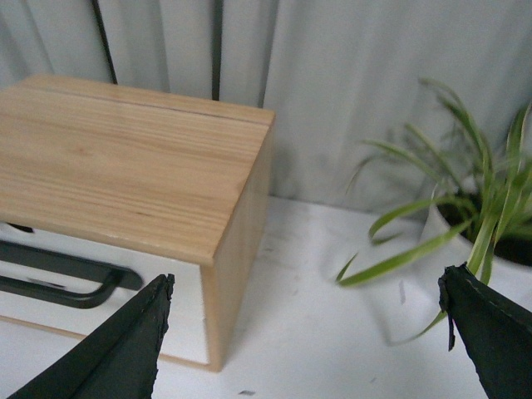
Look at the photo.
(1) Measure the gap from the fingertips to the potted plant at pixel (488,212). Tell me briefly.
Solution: roughly 36.0 cm
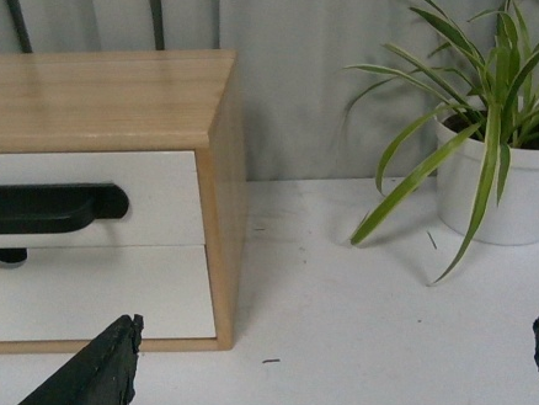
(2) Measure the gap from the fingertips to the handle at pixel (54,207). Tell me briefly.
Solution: roughly 28.2 cm
